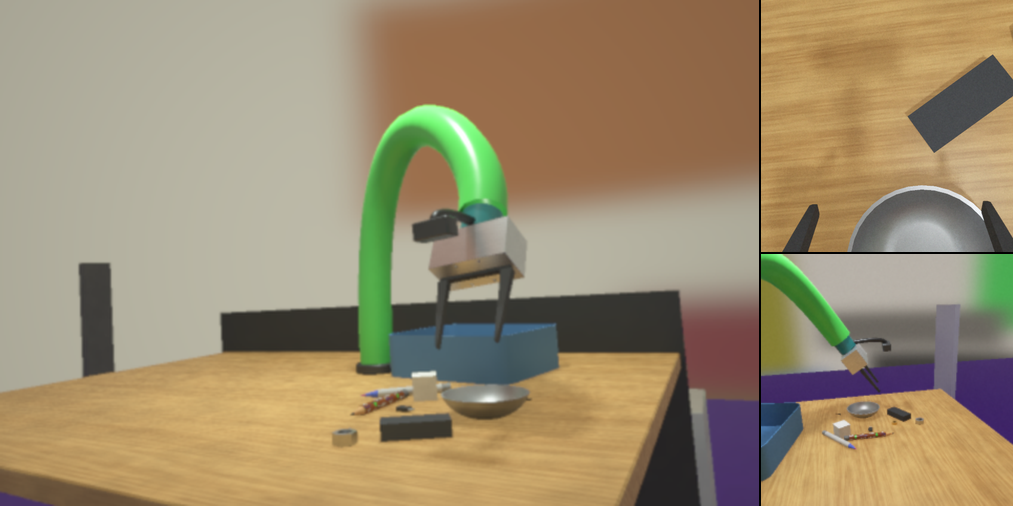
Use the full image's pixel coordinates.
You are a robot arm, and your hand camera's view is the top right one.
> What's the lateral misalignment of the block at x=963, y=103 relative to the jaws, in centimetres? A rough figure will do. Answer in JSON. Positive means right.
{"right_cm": 5}
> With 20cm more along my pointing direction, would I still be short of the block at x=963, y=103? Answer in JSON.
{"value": false}
